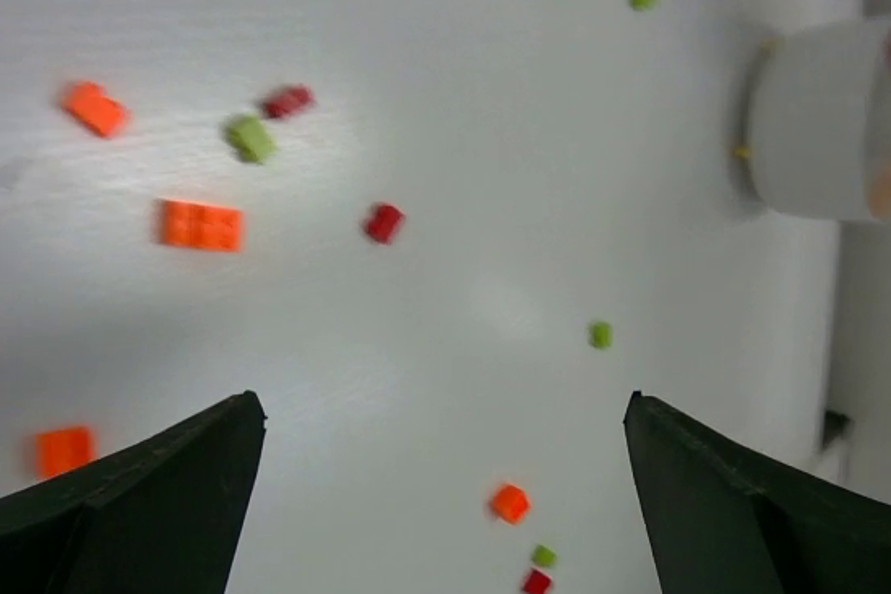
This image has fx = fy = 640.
Question: How far in front of the tool tip does the orange brick at (x=62, y=450) sit along the gripper's axis, ignoring sideways offset? Answer in inches. Return JSON.
Answer: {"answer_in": 1}

Question: Does the end effector need a leftward or rightward shift to align with the green brick at (x=245, y=133)? Return JSON.
Answer: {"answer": "left"}

Question: Is the small red plastic brick at (x=538, y=585) at a distance of less than 7 inches from the tips of the gripper fingers? Return JSON.
Answer: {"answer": false}

